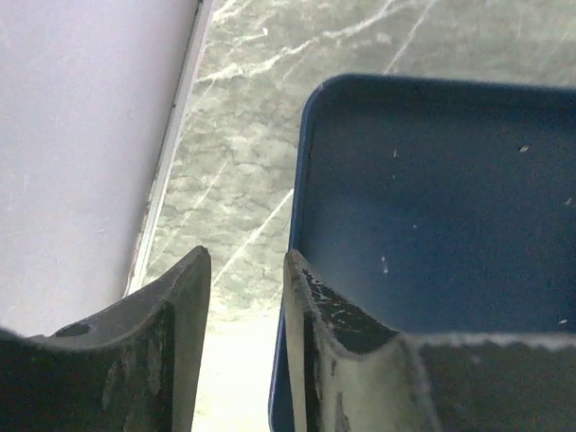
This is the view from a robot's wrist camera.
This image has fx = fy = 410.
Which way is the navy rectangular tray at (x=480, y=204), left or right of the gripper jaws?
right
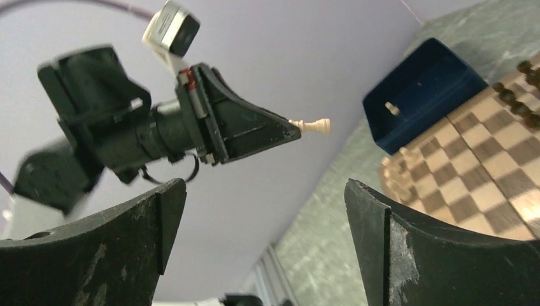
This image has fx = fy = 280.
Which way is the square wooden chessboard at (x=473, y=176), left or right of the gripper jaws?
right
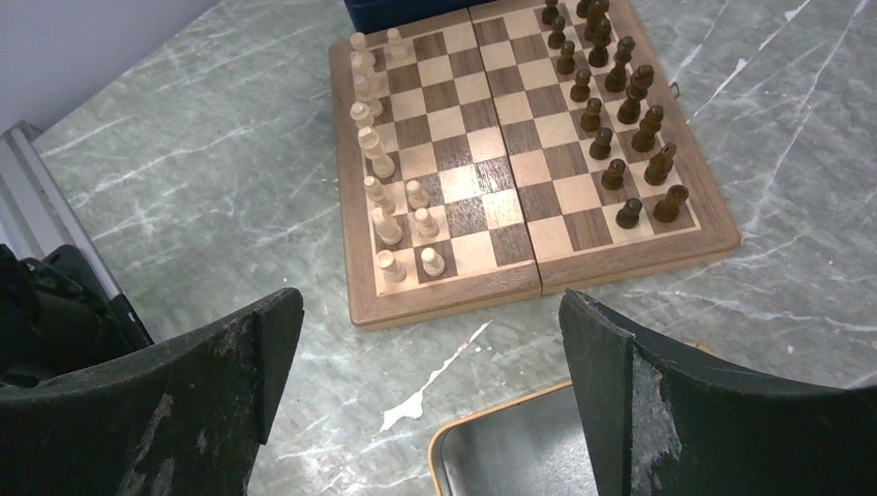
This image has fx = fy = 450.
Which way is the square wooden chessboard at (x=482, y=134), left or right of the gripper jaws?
right
